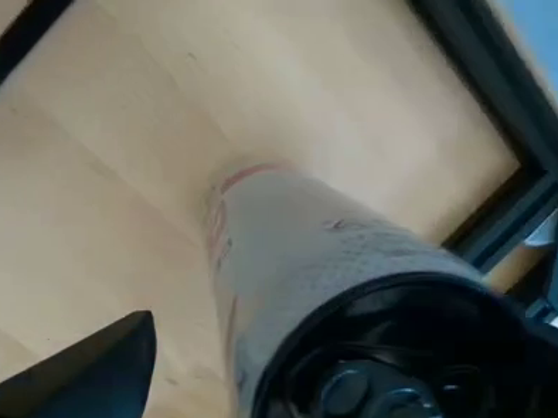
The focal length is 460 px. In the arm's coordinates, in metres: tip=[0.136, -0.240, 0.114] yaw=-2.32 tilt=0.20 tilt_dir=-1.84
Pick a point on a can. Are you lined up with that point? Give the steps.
Can: pixel (343, 296)
Going straight down, the gripper lands at: (319, 334)
Gap right in the picture ~ -0.003 m
Gap up in the picture ~ 0.019 m
Picture right, in the arm's axes = (cos(yaw), sin(yaw)) = (cos(-2.32), sin(-2.32)) = (-0.681, -0.732)
Picture up, in the arm's axes = (-sin(yaw), cos(yaw)) = (0.732, -0.681)
Move = gap right * picture right + gap up * picture up = -0.003 * (-0.681, -0.732) + 0.019 * (0.732, -0.681) = (0.016, -0.011) m
New position = tip + move = (0.136, -0.240) + (0.016, -0.011) = (0.152, -0.251) m
Length of the move = sqrt(0.016**2 + (-0.011)**2) = 0.019 m
Lined up (within 0.02 m)? 0.019 < 0.02, so yes
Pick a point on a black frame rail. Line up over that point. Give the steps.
Black frame rail: pixel (557, 186)
Going straight down, the gripper lands at: (319, 334)
Gap right in the picture ~ 0.154 m
Gap up in the picture ~ 0.019 m
Picture right, in the arm's axes = (cos(yaw), sin(yaw)) = (cos(-2.32), sin(-2.32)) = (-0.681, -0.732)
Picture up, in the arm's axes = (-sin(yaw), cos(yaw)) = (0.732, -0.681)
Move = gap right * picture right + gap up * picture up = 0.154 * (-0.681, -0.732) + 0.019 * (0.732, -0.681) = (-0.091, -0.126) m
New position = tip + move = (0.136, -0.240) + (-0.091, -0.126) = (0.045, -0.366) m
Length of the move = sqrt((-0.091)**2 + (-0.126)**2) = 0.155 m
Already lined up (within 0.02 m)? 0.155 >= 0.02, so no
